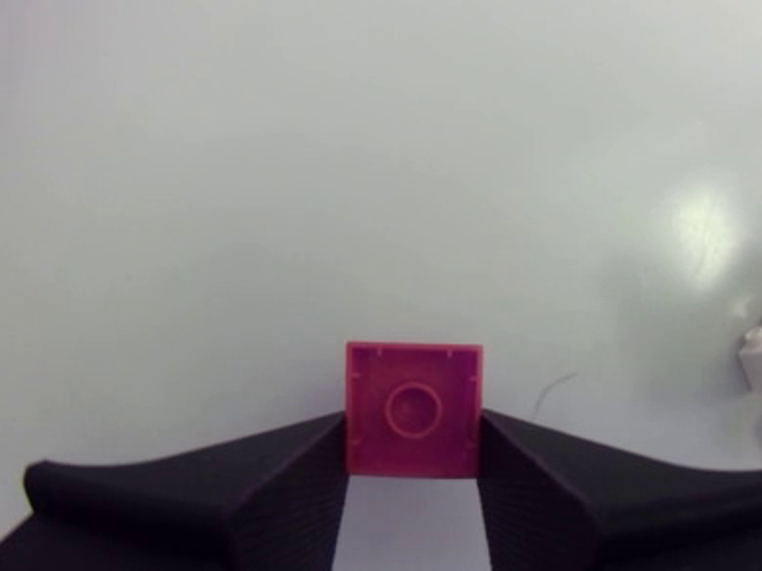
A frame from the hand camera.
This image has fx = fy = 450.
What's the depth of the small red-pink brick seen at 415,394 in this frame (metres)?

approximately 0.098 m

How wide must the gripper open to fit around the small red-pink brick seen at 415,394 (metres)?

approximately 0.030 m

